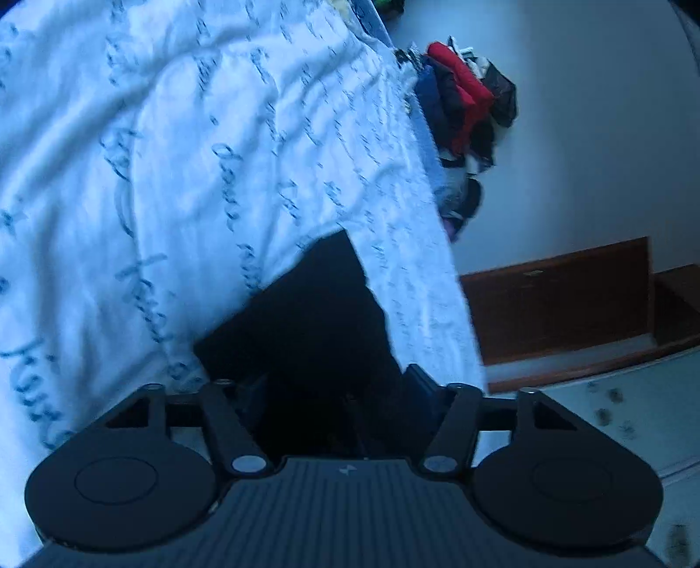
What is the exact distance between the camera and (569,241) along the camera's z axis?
226.8cm

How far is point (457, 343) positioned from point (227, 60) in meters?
0.675

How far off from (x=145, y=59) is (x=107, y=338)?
14.8cm

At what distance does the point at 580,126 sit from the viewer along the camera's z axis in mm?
1858

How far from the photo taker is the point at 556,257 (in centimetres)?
234.5

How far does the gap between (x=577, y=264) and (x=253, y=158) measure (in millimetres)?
2858

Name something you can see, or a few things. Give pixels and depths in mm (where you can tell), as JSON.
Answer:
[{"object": "black pants", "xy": [314, 314]}, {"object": "brown wooden panel", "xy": [555, 302], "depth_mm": 2379}]

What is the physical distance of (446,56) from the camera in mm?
1609

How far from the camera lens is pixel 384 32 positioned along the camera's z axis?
2.932ft

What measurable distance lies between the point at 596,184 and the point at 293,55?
2791 millimetres

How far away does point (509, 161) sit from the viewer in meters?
2.206

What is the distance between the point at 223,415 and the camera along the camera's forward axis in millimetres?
79

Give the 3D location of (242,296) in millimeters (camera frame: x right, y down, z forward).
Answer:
(-59, 0, 175)

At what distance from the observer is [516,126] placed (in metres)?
2.070

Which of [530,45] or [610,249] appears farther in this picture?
[610,249]

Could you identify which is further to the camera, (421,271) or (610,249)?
(610,249)

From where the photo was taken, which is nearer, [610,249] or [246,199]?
[246,199]

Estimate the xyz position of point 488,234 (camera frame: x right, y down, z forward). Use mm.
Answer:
(1147, -521, 2503)
